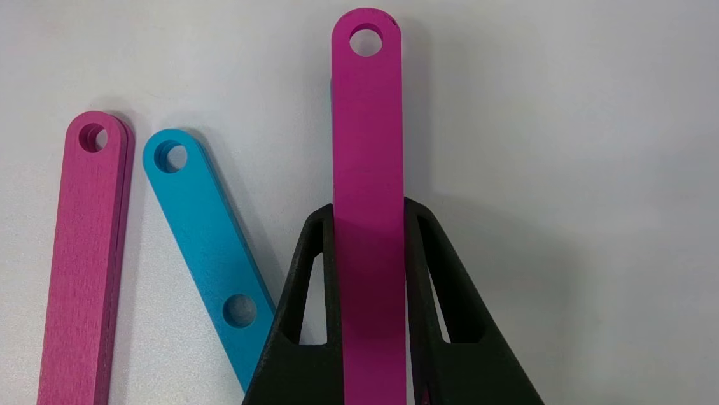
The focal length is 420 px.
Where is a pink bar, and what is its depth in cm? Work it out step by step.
Pixel: (84, 287)
Endpoints: (50, 279), (119, 287)
Size in pixels = sqrt((119 - 50)**2 + (287 - 279)**2) = 69 px
Real size ~ 2.0 cm
Distance from the camera = focal length * real size / size in pixels = 420 * 2.0 / 69 = 12.2 cm
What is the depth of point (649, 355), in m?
0.123
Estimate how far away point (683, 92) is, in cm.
12.5
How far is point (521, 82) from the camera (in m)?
0.127
